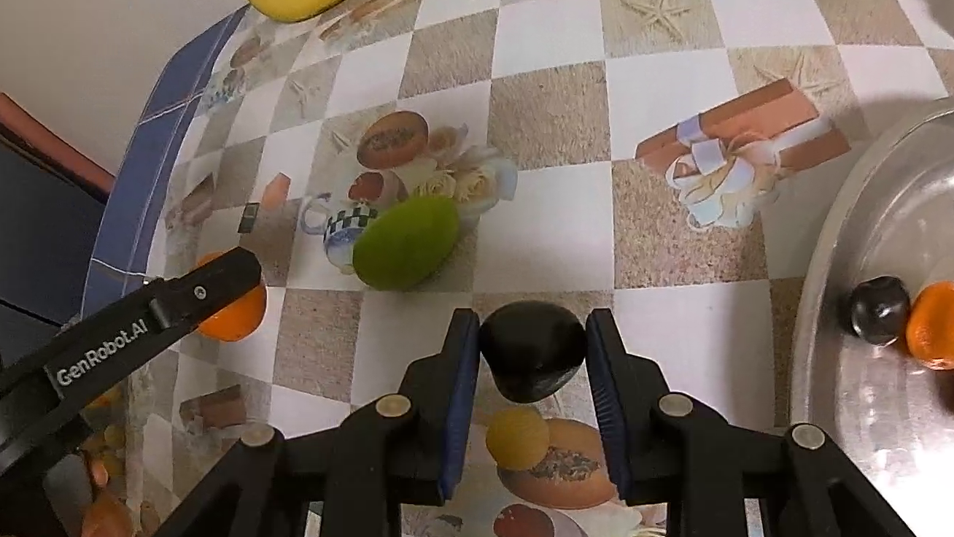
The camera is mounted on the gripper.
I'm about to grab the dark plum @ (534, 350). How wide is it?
27 millimeters
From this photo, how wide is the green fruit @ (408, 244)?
37 millimeters
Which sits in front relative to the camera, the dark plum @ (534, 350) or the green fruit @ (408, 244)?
the dark plum
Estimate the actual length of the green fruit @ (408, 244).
55 millimeters
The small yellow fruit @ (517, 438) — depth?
151 millimeters
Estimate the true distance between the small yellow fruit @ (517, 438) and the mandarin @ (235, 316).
124 millimeters
